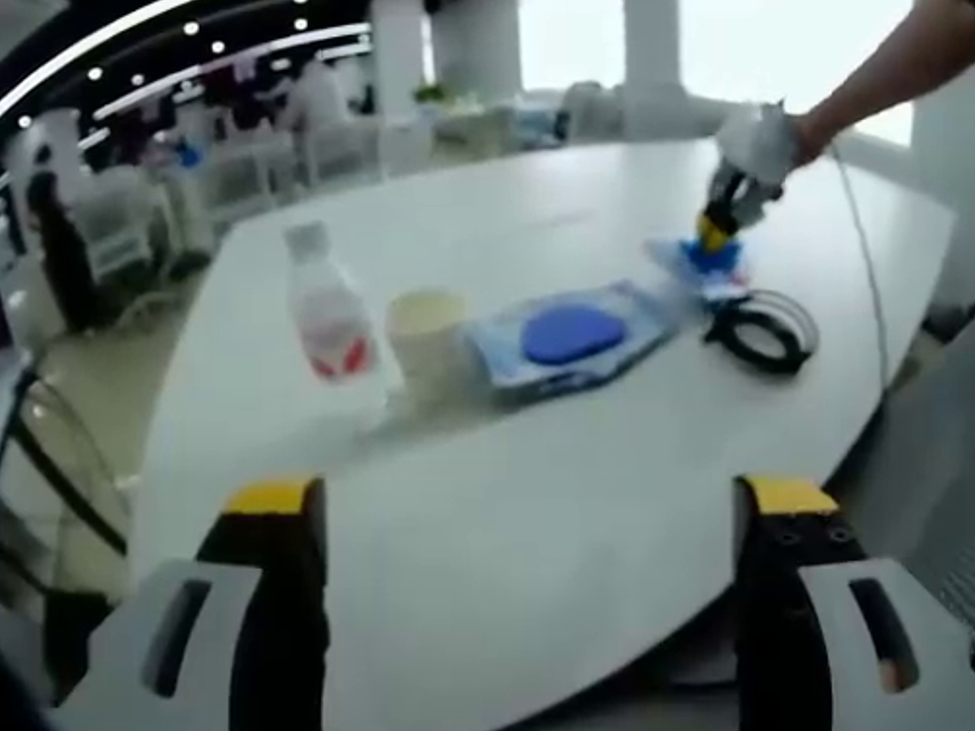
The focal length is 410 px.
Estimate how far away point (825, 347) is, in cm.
36.9
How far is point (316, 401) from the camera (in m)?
0.347
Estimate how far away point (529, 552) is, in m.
0.225
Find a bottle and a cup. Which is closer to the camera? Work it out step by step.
Bottle: pixel (333, 320), depth ≈ 26.1 cm
Cup: pixel (426, 339), depth ≈ 29.9 cm
Comparison: 26.1 < 29.9
Closer: bottle
